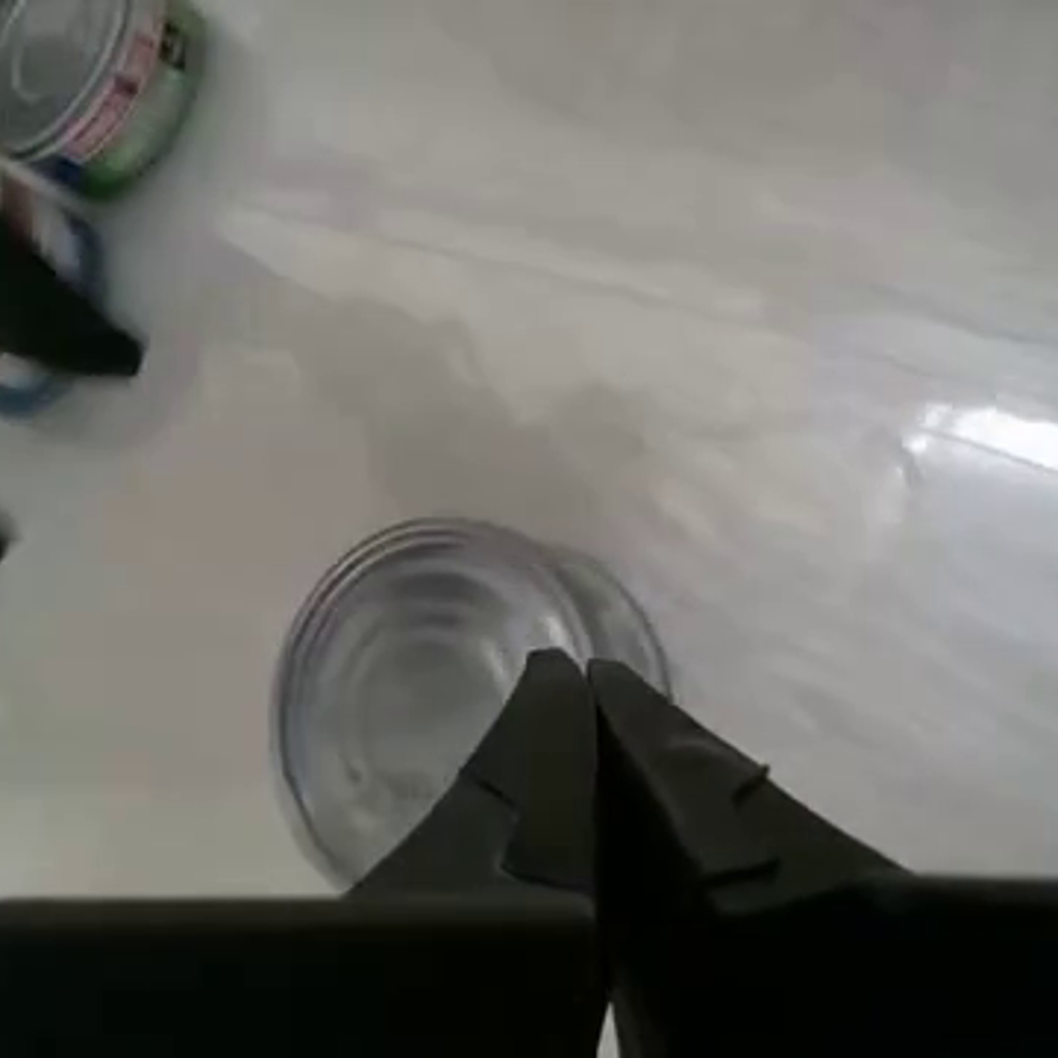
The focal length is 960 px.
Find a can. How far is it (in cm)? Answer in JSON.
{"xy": [407, 692], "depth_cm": 20.3}
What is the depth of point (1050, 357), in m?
0.181
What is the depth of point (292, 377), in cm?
28.3
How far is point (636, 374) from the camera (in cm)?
22.5
